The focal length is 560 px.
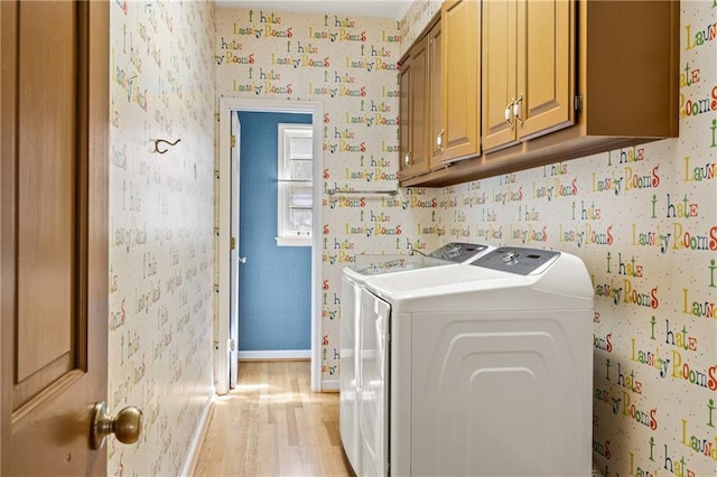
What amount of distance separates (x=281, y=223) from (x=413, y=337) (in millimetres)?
3258

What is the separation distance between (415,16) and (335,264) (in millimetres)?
1748

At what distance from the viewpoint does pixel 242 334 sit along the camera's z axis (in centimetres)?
486

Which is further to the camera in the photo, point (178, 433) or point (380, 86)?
point (380, 86)

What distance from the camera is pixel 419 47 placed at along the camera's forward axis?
11.3 feet

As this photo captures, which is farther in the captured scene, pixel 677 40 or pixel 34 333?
pixel 677 40

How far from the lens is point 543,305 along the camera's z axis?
1.76 m

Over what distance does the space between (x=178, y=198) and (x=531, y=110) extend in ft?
4.66

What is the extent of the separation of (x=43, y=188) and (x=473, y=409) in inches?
57.7

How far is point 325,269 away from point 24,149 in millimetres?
3427

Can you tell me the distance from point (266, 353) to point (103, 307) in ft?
13.8

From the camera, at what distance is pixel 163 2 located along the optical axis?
196 centimetres

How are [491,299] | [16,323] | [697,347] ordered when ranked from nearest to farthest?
[16,323], [697,347], [491,299]

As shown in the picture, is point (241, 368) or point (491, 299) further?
point (241, 368)

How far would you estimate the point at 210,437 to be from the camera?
311 cm

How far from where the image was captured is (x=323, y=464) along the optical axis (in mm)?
2771

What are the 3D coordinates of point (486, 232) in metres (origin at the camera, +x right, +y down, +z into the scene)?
(0.68, -0.03, 2.97)

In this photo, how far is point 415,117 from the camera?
11.7ft

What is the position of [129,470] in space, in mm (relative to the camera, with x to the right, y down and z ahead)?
(-609, 618, 1487)

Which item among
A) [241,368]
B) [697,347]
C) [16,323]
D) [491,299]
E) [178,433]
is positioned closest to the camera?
[16,323]

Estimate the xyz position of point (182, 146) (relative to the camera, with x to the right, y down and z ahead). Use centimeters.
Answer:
(-76, -40, 241)

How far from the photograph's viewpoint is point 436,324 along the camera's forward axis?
1.73m

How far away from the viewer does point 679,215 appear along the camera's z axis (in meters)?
1.51
